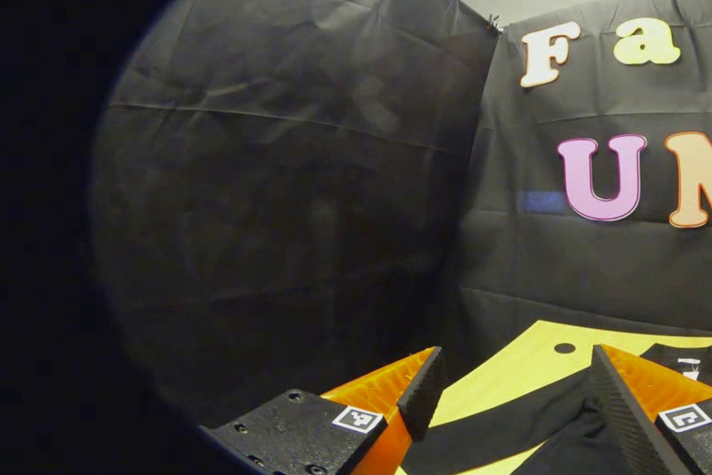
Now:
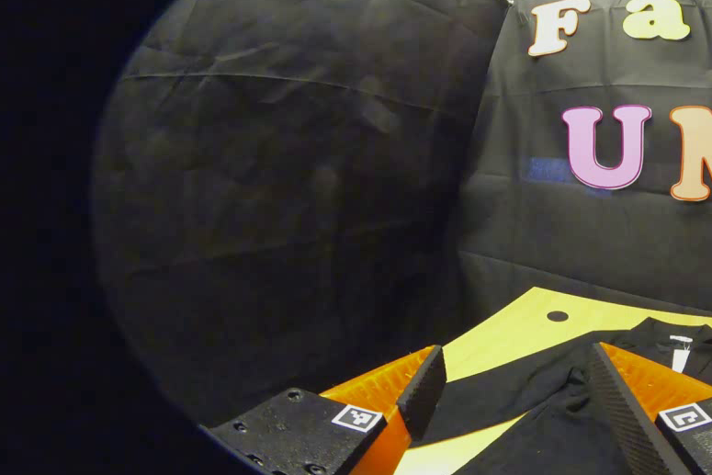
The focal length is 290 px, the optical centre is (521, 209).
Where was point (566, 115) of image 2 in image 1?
[561, 147]
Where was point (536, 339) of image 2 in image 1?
[545, 372]
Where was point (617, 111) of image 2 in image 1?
[612, 141]
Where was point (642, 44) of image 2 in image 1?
[634, 70]
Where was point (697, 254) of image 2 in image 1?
[699, 279]
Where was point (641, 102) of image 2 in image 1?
[636, 131]
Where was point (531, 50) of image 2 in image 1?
[523, 81]
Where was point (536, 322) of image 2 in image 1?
[544, 355]
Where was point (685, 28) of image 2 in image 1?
[676, 51]
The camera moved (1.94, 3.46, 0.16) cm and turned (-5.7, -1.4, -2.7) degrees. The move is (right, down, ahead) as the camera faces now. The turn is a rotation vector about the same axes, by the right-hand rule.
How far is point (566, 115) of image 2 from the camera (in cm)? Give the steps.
Match in image 1: (561, 147)
Lens distortion: too large to triangulate
Depth ≈ 94.9 cm
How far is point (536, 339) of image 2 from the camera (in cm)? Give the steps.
Match in image 1: (545, 372)
Lens distortion: too large to triangulate
Depth ≈ 54.2 cm
